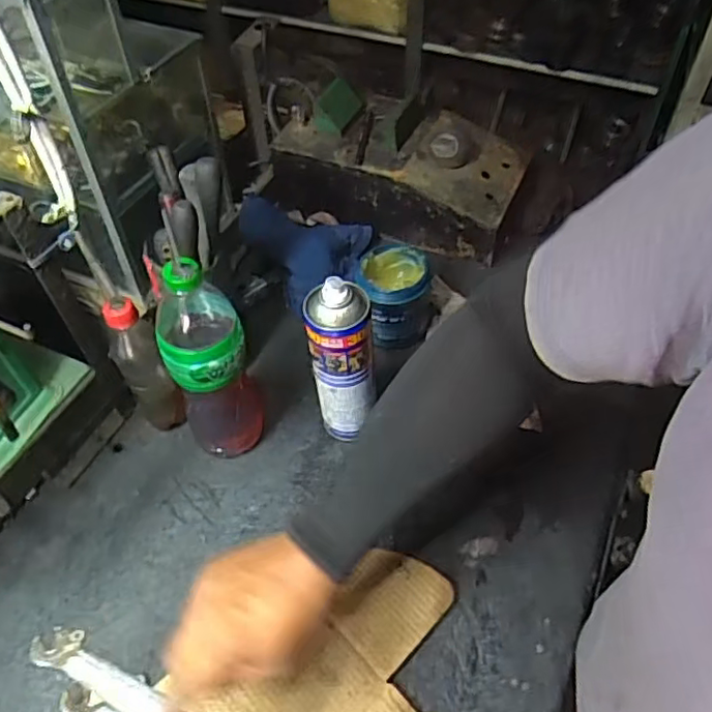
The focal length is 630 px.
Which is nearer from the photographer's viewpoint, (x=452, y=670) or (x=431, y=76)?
(x=452, y=670)

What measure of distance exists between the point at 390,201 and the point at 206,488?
460 millimetres

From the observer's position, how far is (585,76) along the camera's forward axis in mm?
1531

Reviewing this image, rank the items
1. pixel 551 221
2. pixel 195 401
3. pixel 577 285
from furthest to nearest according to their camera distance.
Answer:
pixel 551 221, pixel 195 401, pixel 577 285

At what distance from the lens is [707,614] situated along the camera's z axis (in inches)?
12.35

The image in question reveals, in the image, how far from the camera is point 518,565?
2.123ft

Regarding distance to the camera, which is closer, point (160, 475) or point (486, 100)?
point (160, 475)

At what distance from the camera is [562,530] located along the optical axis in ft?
2.203

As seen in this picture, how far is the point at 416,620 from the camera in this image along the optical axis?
23.90 inches

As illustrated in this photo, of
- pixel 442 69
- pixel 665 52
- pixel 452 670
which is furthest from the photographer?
pixel 442 69

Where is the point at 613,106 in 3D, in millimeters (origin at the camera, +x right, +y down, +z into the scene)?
(642, -624, 1582)

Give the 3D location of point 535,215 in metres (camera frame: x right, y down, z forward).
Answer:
(0.268, -0.209, 0.944)

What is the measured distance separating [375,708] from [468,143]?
0.714 meters

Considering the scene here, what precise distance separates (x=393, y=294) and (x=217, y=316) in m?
0.217

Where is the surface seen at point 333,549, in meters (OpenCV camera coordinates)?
(-0.017, 0.145, 0.475)

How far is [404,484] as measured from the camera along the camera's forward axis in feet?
1.574

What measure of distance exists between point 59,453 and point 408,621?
0.433 m

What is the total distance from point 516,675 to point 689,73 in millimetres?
1195

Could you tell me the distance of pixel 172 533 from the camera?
67.0cm

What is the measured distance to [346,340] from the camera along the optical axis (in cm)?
59.5

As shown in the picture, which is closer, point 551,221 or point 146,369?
point 146,369

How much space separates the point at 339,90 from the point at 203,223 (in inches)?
14.70

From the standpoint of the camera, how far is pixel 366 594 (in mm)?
623
